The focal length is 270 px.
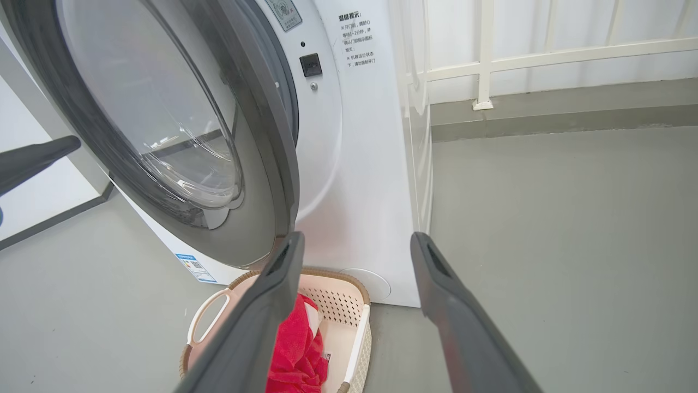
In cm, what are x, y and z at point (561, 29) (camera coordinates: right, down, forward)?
(75.2, -57.8, 89.7)

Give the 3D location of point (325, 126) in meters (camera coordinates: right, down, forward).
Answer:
(-0.028, -0.089, 0.348)

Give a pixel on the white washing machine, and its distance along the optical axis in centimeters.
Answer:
(371, 164), 34.7 centimeters

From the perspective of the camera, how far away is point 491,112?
3.287 ft

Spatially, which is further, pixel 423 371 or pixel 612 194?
pixel 612 194

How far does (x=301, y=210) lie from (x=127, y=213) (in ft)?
4.012

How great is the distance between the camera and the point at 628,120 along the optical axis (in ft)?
2.718

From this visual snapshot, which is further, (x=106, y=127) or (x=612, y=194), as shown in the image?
(x=612, y=194)

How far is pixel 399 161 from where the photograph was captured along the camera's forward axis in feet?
1.098

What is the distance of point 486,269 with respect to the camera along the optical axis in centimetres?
55.8

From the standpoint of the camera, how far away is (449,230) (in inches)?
26.48

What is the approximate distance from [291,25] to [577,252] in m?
0.665

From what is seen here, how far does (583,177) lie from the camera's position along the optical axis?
708 mm

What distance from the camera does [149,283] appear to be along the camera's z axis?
0.787 meters

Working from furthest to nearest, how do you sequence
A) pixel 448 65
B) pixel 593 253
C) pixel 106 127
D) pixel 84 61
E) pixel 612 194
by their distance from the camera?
pixel 448 65
pixel 612 194
pixel 593 253
pixel 106 127
pixel 84 61

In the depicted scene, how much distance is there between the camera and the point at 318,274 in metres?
0.483

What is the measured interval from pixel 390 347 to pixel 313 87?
0.448m

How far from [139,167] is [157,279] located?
0.507 meters
